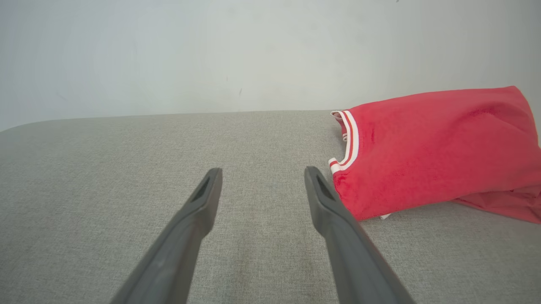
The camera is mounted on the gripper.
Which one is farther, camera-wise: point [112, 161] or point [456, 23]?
Point [456, 23].
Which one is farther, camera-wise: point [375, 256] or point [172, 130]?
Point [172, 130].
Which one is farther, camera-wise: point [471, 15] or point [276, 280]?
Point [471, 15].
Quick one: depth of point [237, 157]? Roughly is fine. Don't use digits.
Twenty-seven centimetres.
